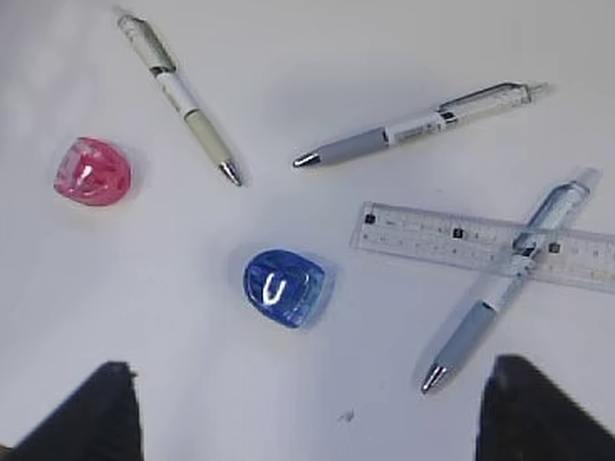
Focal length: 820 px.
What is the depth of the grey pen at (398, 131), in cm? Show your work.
True size ≈ 14.8 cm
Opposite edges: (294, 167), (543, 83)
Size in pixels = √((543 - 294)² + (167 - 83)²) = 263 px
Depth = focal length × true size / size in pixels = 820 × 14.8 / 263 = 46.1 cm
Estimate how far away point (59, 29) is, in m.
0.53
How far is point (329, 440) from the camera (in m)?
0.42
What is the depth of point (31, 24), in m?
0.54
